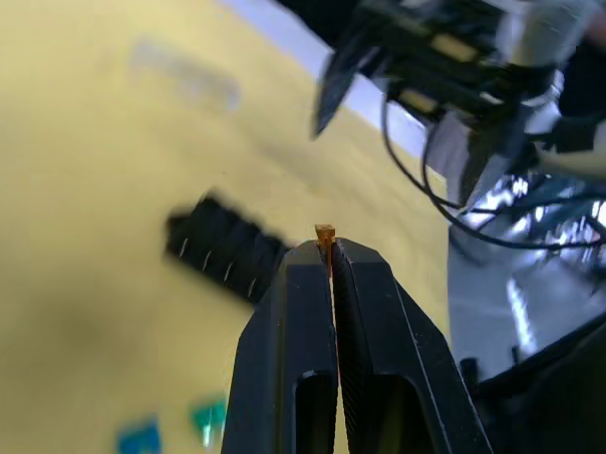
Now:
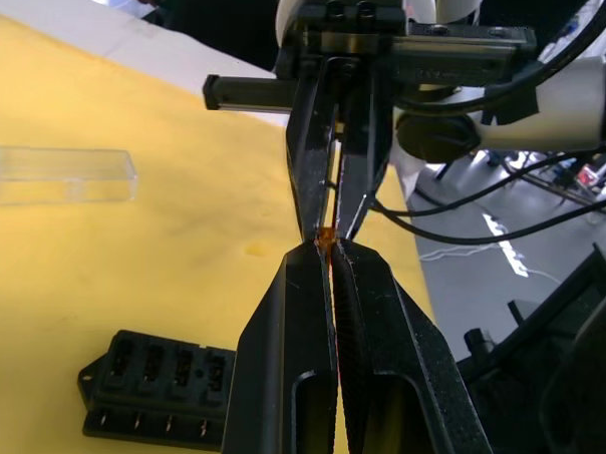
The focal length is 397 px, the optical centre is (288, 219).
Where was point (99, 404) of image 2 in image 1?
[182, 237]
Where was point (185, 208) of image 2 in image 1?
[266, 140]
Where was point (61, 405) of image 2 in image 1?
[151, 231]
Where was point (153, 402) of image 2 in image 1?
[222, 248]
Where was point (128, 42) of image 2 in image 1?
[248, 1]
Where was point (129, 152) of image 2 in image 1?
[233, 83]
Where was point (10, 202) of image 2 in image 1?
[141, 83]
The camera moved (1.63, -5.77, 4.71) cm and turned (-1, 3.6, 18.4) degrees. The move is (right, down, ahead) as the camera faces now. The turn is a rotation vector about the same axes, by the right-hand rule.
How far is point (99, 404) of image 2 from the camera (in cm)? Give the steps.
In image 1: (182, 237)
Lens distortion: small
Corrected for the turn = (182, 237) rotated by (1, -3.6, -18.4) degrees = (166, 268)
Disparity in y = 268 - 404 = -136 px
Pixels from centre = 268 - 219 = 49 px
Depth = (focal length * move down - pixels from centre * move ahead) / disparity = (397 * (-5.77) - 49 * 4.71) / (-136) = (-2290.69 - 230.79) / (-136) = -2521.48 / (-136) = 18.5 cm
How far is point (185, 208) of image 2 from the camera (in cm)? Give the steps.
In image 1: (266, 140)
Lens distortion: small
Corrected for the turn = (266, 140) rotated by (1, -3.6, -18.4) degrees = (216, 147)
Disparity in y = 147 - 208 = -61 px
Pixels from centre = 147 - 219 = -72 px
Depth = (focal length * move down - pixels from centre * move ahead) / disparity = (397 * (-5.77) - (-72) * 4.71) / (-61) = (-2290.69 - (-339.12)) / (-61) = -1951.57 / (-61) = 32.0 cm
